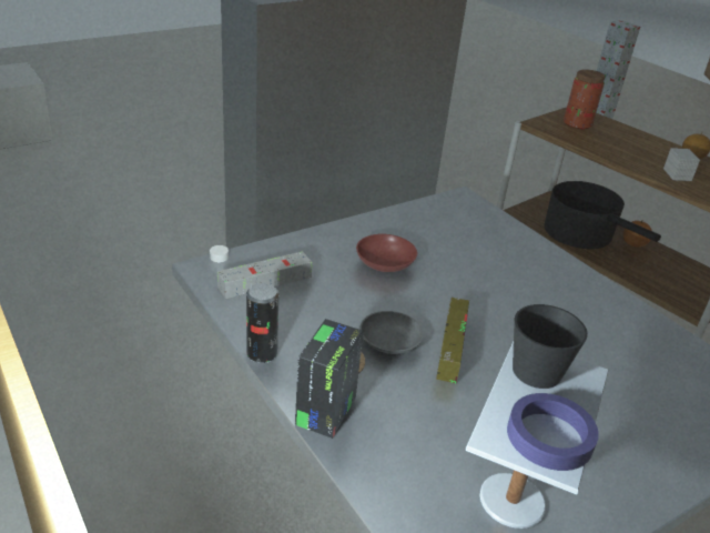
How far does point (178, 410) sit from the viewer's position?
2235 millimetres

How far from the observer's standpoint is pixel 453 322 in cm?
127.3

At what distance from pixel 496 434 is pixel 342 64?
5.822 ft

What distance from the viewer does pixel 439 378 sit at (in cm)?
121.1

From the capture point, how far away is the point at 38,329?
2492 millimetres

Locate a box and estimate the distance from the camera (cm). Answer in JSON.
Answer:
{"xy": [264, 273], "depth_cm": 136.3}

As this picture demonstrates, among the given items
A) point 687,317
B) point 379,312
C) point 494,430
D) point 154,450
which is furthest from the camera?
point 154,450

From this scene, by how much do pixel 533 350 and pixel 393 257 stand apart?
25.05 inches

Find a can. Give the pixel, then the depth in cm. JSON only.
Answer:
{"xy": [262, 322], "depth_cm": 115.5}

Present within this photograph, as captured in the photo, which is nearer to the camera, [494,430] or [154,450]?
[494,430]

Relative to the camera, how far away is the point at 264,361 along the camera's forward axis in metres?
1.203

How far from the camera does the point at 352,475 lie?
1.031m

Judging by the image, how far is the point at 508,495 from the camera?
1.006m

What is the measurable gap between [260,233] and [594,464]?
1686mm

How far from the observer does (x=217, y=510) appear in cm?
194.6

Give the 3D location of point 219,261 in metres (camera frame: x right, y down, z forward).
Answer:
(-0.276, -0.010, 1.445)

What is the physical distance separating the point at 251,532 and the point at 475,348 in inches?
37.87

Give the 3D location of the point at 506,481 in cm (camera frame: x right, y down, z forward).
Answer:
(21.5, 30.7, 103.9)

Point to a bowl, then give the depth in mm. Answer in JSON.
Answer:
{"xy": [392, 332], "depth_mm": 1301}

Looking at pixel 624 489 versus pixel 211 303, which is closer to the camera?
pixel 624 489
